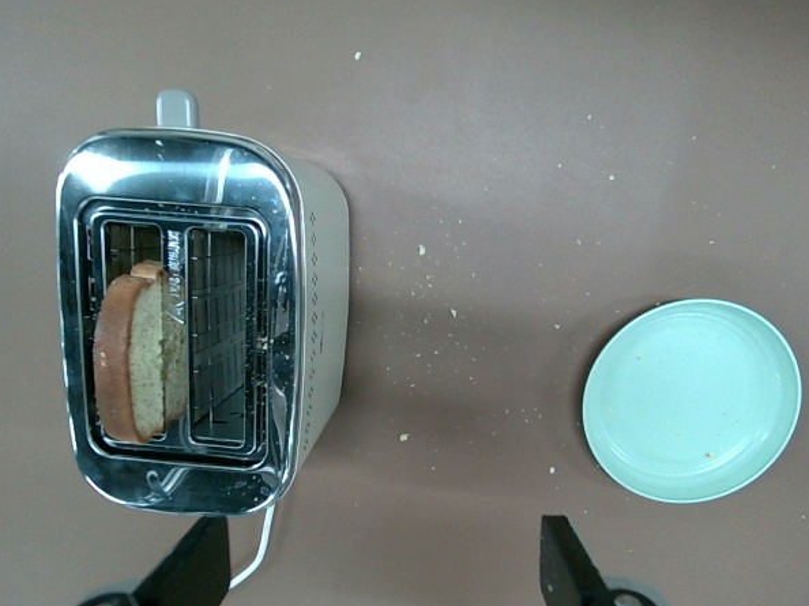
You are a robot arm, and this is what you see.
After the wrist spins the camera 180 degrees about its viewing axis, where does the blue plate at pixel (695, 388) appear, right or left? left
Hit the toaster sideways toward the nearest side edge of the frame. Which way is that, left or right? left
